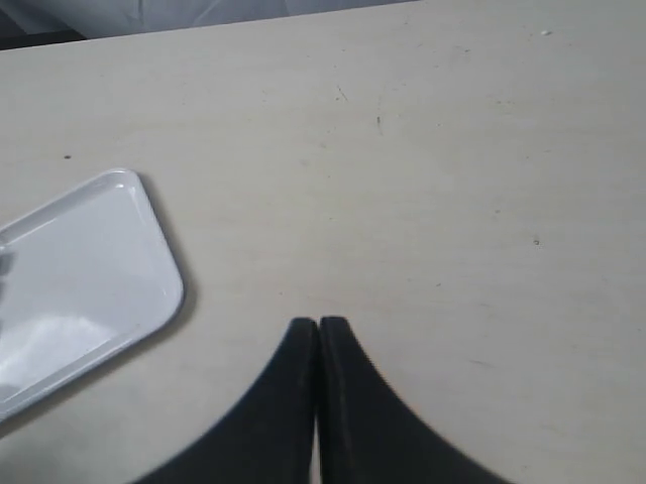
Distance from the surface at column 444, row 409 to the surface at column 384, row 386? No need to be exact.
They're about 27 cm apart.
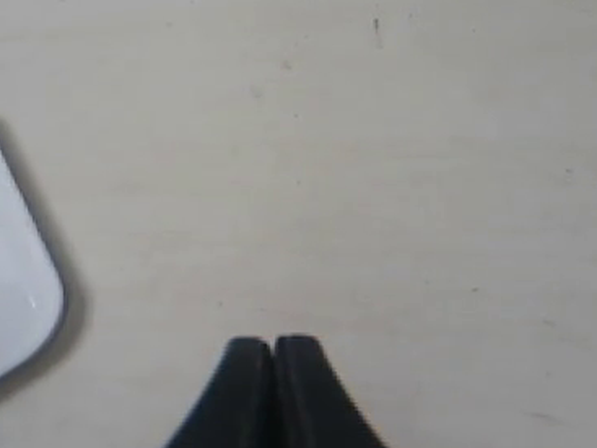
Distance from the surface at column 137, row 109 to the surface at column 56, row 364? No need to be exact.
They're about 16 cm apart.
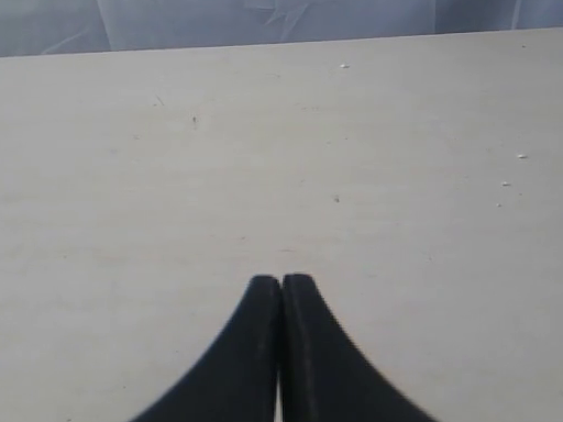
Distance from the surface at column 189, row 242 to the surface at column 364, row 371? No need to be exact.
They're about 32 cm apart.
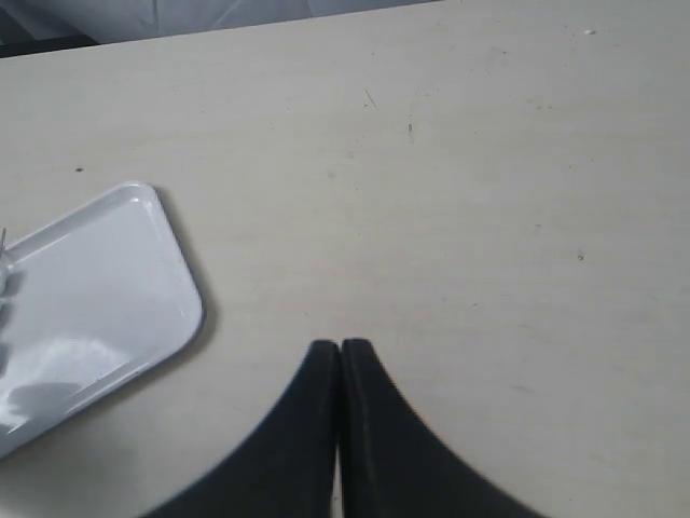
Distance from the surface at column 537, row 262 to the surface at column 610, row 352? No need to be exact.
They're about 8 cm apart.
